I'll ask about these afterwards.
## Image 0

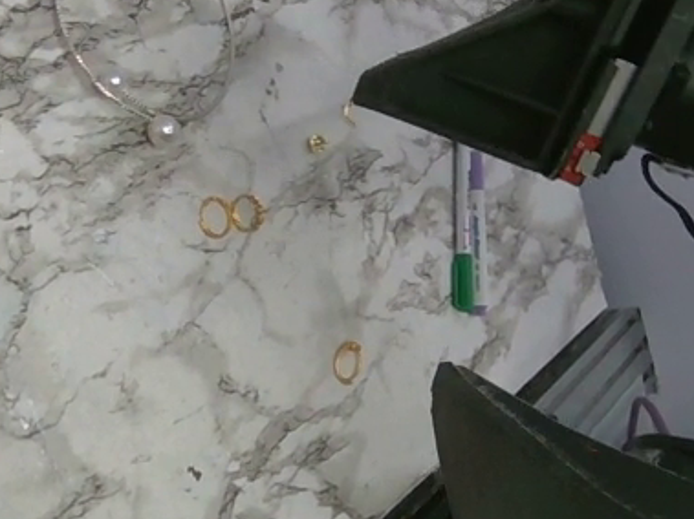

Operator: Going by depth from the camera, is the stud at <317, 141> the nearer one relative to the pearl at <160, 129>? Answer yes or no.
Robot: no
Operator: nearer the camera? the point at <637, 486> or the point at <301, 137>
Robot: point at <637, 486>
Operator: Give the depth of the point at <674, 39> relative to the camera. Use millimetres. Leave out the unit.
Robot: 305
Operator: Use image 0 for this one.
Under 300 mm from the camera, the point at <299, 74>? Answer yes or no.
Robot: no
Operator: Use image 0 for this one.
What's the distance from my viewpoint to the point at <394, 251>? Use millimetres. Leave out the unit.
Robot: 526
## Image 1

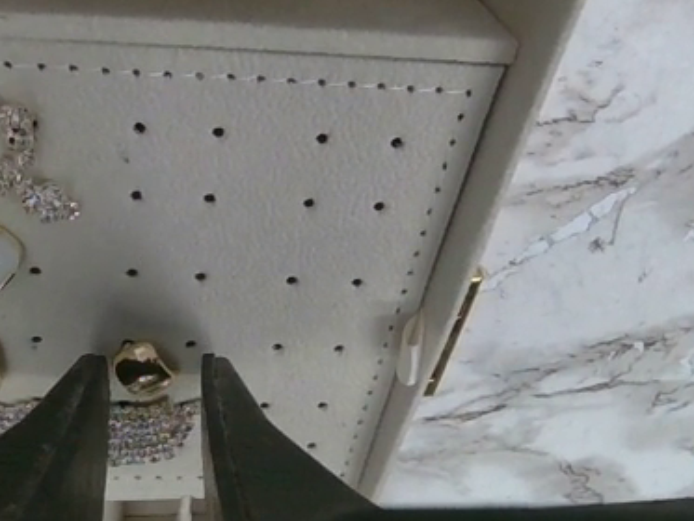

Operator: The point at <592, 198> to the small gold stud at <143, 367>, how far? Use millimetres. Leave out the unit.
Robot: 159
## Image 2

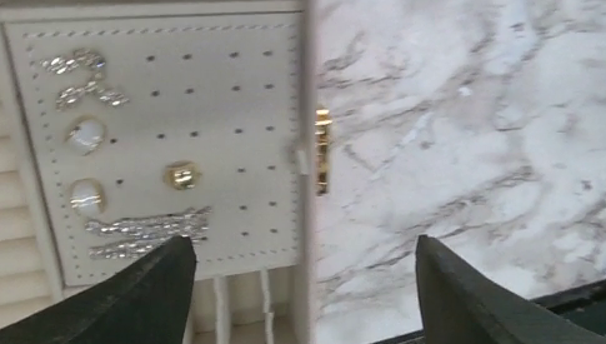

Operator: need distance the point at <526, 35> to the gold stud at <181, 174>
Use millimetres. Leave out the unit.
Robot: 218
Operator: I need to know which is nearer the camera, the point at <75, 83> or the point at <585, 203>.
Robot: point at <75, 83>
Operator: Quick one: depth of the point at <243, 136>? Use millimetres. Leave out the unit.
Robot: 206
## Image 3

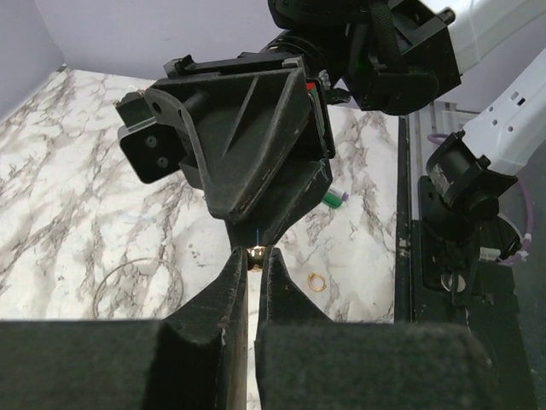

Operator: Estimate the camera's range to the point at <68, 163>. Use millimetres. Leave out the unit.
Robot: 605
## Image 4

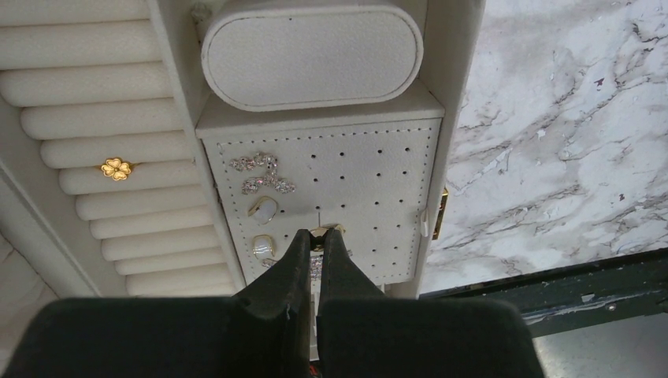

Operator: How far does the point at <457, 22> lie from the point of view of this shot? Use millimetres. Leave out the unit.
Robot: 115
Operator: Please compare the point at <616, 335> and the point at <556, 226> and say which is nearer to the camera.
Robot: point at <556, 226>
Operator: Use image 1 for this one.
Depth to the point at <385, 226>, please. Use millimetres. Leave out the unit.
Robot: 139
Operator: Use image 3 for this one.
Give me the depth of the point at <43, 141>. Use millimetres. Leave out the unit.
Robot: 641
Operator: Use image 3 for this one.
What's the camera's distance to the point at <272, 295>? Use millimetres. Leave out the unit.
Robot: 93
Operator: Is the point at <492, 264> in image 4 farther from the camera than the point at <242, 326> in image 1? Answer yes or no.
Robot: yes
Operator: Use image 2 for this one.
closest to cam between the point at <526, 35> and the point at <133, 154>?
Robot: point at <133, 154>
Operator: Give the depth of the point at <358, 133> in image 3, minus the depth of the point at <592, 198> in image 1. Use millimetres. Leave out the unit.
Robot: 409
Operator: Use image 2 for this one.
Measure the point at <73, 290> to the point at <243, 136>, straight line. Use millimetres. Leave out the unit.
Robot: 90
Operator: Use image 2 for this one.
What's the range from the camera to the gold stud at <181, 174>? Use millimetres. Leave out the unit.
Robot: 206
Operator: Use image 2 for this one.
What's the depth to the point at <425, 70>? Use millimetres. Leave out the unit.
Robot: 301
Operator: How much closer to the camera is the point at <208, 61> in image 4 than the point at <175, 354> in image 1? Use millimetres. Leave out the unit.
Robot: 44
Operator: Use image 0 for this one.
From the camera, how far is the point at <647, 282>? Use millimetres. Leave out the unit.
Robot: 803
